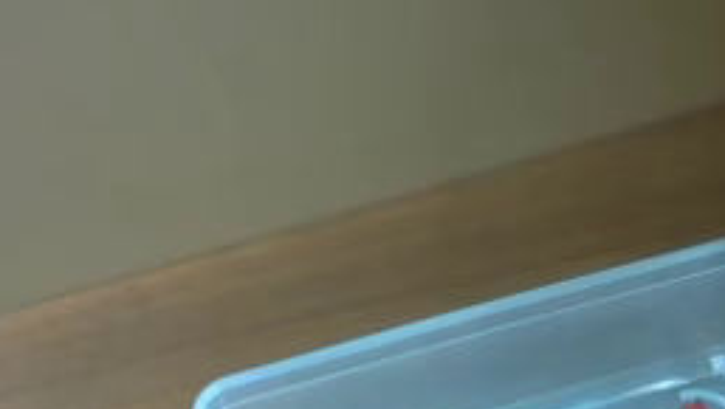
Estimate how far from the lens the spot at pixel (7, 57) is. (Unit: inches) Around 24.4 inches.
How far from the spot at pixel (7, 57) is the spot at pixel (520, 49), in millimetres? That's roughly 351 millimetres.
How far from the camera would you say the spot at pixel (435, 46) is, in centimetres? Looks like 67.4 centimetres.
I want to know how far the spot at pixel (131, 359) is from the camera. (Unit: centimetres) Roughly 65.5 centimetres from the viewpoint.
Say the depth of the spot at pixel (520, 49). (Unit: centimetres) About 68.7 centimetres.
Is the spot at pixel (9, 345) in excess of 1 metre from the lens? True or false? False.
